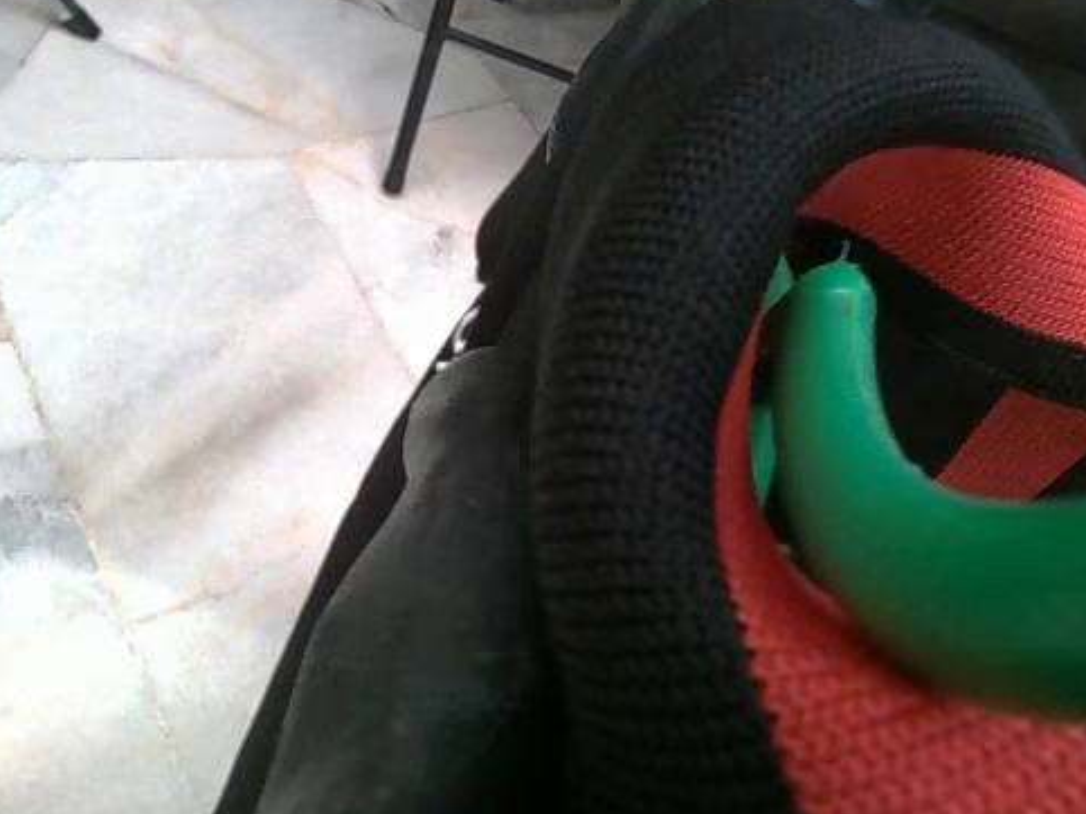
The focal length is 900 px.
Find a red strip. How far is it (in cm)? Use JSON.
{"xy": [999, 230], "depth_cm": 7.6}
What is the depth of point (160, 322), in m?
0.86
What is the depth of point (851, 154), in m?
0.07
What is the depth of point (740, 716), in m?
0.06
